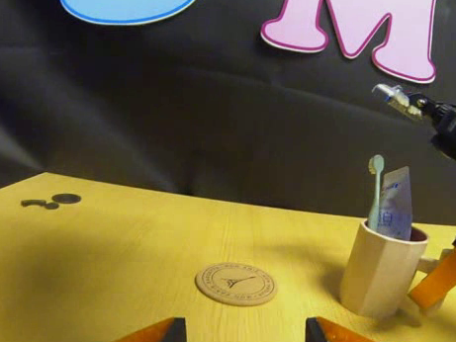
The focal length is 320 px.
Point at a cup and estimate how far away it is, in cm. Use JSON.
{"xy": [376, 269], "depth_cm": 27.2}
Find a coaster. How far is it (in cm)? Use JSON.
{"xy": [237, 284], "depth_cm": 31.1}
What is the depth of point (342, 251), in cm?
44.3
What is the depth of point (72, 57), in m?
0.457
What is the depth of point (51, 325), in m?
0.189
